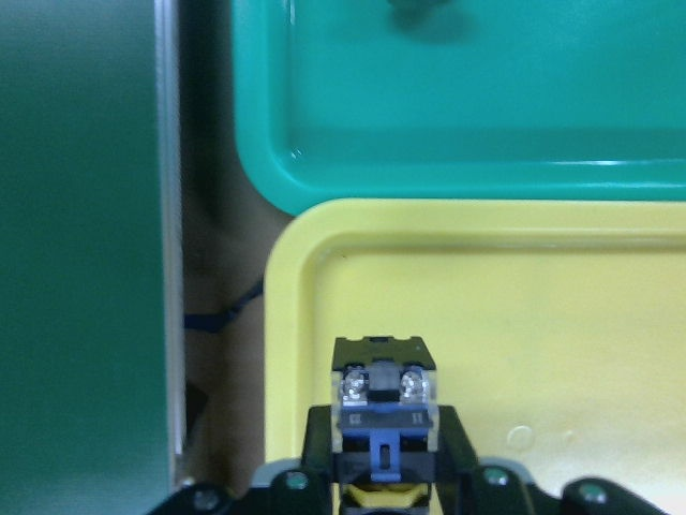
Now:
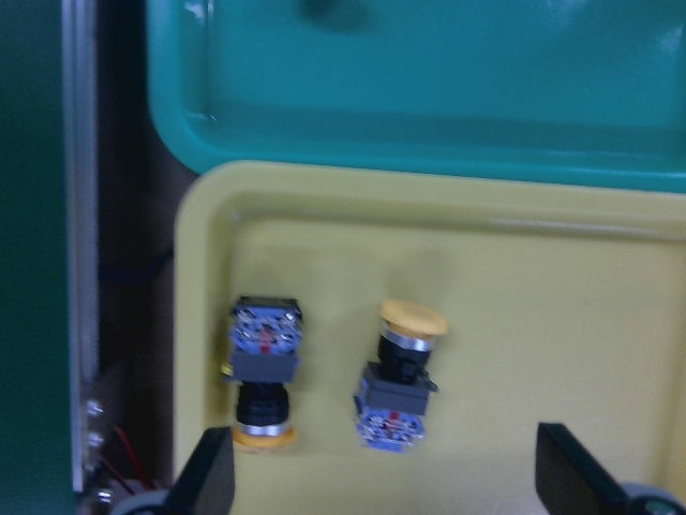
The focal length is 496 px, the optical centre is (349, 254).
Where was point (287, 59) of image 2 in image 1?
[376, 78]
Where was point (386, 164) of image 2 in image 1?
[494, 197]
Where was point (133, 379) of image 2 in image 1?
[212, 429]
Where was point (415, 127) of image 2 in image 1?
[515, 148]
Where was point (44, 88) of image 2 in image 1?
[136, 141]
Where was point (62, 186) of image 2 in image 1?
[160, 252]
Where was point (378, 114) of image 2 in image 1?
[475, 135]
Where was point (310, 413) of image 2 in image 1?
hidden
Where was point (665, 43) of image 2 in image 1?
out of view
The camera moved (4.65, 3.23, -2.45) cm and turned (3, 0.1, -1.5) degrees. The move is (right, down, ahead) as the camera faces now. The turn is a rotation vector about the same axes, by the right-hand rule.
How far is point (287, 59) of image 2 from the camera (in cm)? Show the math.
Same point in image 1: (376, 78)
Lens distortion: small
Without the rotation = (376, 78) rotated by (-3, -0.1, 1.5) degrees = (379, 107)
Shift in x = 379 - 287 = 92 px
Pixels from centre = 379 - 349 = 30 px
Depth = (focal length · move right - pixels from centre · move ahead) / shift = (496 · 4.65 - 30 · (-2.45)) / 92 = (2306.4 - (-73.5)) / 92 = 2379.9 / 92 = 25.9 cm
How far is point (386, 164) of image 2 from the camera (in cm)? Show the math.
Same point in image 1: (494, 197)
Lens distortion: small
Without the rotation = (494, 197) rotated by (-3, -0.1, 1.5) degrees = (494, 227)
Shift in x = 494 - 386 = 108 px
Pixels from centre = 494 - 349 = 145 px
Depth = (focal length · move right - pixels from centre · move ahead) / shift = (496 · 4.65 - 145 · (-2.45)) / 108 = (2306.4 - (-355.25)) / 108 = 2661.65 / 108 = 24.6 cm
